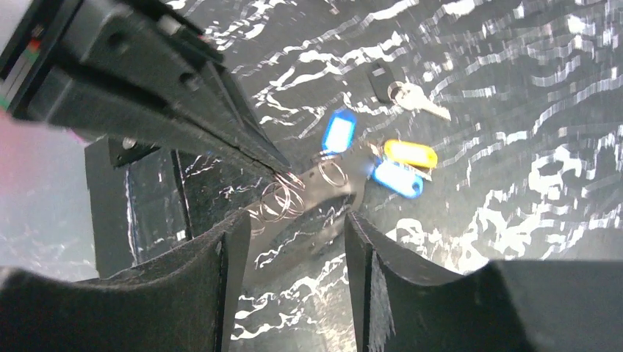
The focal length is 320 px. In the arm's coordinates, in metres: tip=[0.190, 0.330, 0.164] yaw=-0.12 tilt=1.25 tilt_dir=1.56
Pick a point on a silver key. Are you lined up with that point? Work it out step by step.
Silver key: at (411, 99)
Going straight down, the gripper lands at: (350, 254)
Offset right in the image ≈ 0.068 m
Offset up in the image ≈ 0.142 m
Image right, in the arm's axes = (cos(yaw), sin(yaw)) = (cos(-0.12), sin(-0.12)) = (0.993, -0.120)
Image up, in the arm's axes = (-sin(yaw), cos(yaw)) = (0.120, 0.993)
Move = offset right · image right + offset up · image up = 0.068 · (0.993, -0.120) + 0.142 · (0.120, 0.993) = (0.085, 0.133) m
New position = tip + move = (0.190, 0.330) + (0.085, 0.133) = (0.275, 0.463) m
Distance to move = √(0.085² + 0.133²) = 0.158 m
Lined up (within 0.02 m)? 0.158 ≥ 0.02, so no
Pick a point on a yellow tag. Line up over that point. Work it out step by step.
Yellow tag: at (416, 154)
Going straight down, the gripper lands at: (350, 254)
Offset right in the image ≈ 0.065 m
Offset up in the image ≈ 0.077 m
Image right, in the arm's axes = (cos(yaw), sin(yaw)) = (cos(-0.12), sin(-0.12)) = (0.993, -0.120)
Image up, in the arm's axes = (-sin(yaw), cos(yaw)) = (0.120, 0.993)
Move = offset right · image right + offset up · image up = 0.065 · (0.993, -0.120) + 0.077 · (0.120, 0.993) = (0.074, 0.069) m
New position = tip + move = (0.190, 0.330) + (0.074, 0.069) = (0.264, 0.399) m
Distance to move = √(0.074² + 0.069²) = 0.101 m
Lined up before the move (within 0.02 m)? 0.101 ≥ 0.02, so no
